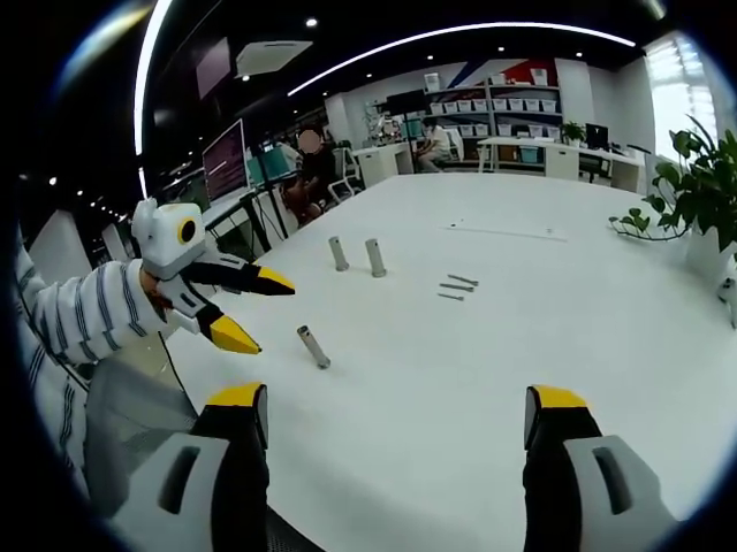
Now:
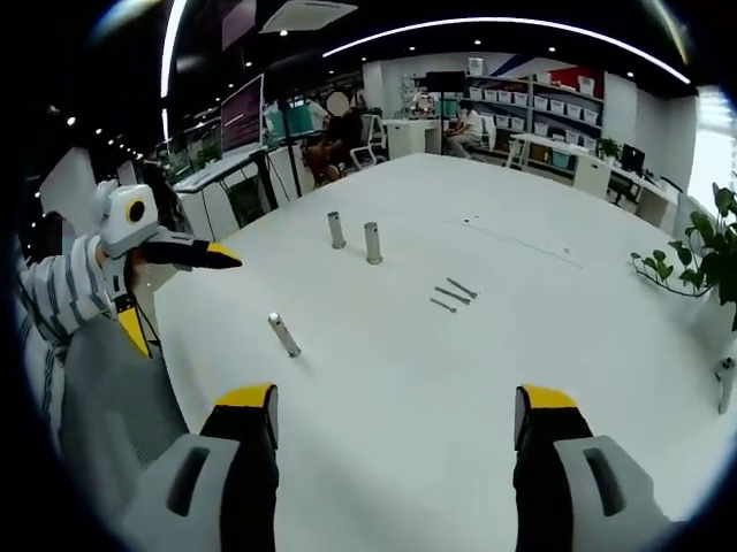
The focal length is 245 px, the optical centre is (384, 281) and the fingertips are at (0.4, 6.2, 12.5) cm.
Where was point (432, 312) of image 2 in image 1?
[440, 305]
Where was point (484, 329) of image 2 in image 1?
[490, 309]
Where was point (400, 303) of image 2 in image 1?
[411, 303]
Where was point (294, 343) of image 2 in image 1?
[323, 354]
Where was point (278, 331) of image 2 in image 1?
[307, 343]
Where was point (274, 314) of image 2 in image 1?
[302, 326]
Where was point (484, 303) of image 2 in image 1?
[485, 288]
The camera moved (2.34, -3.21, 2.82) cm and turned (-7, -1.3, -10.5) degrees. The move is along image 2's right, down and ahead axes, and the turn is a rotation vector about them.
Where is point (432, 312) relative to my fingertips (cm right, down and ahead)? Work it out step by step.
Same point in image 1: (440, 305)
Lens distortion: small
With the camera's turn undone = (440, 305) rotated by (7, 1.3, 10.5) degrees = (443, 285)
Shift in y = 285 - 312 = -27 px
Pixels from centre = 285 - 281 = 4 px
Depth = (focal length * move down - pixels from centre * move ahead) / shift = (245 * (-3.21) - 4 * 2.82) / (-27) = (-786.45 - 11.28) / (-27) = -797.73 / (-27) = 29.5 cm
Right of the camera = (x - centre x) * depth / focal length = (432 - 384) * 29.5 / 245 = 5.8 cm
Down from the camera = (y - centre y) * depth / focal length = (312 - 281) * 29.5 / 245 = 3.7 cm
From the fingertips = (right, down, depth) - fingertips = (5.8, 3.7, 29.5) - (0.4, 6.2, 12.5) = (5.4, -2.5, 17.0) cm
Would the fingertips close on that exact spot? no
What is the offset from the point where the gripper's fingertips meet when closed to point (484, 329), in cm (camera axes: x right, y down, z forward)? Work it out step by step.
Same point in image 1: (490, 309)
Lens distortion: small
With the camera's turn undone = (490, 309) rotated by (7, 1.3, 10.5) degrees = (491, 299)
Shift in y = 299 - 329 = -30 px
Pixels from centre = 299 - 281 = 18 px
Depth = (focal length * move down - pixels from centre * move ahead) / shift = (245 * (-3.21) - 18 * 2.82) / (-30) = (-786.45 - 50.76) / (-30) = -837.21 / (-30) = 27.9 cm
Right of the camera ~ 12.2 cm
Down from the camera ~ 5.9 cm
From the fingertips = (right, down, depth) - fingertips = (12.2, 5.9, 27.9) - (0.4, 6.2, 12.5) = (11.8, -0.3, 15.4) cm
Would the fingertips close on that exact spot? no
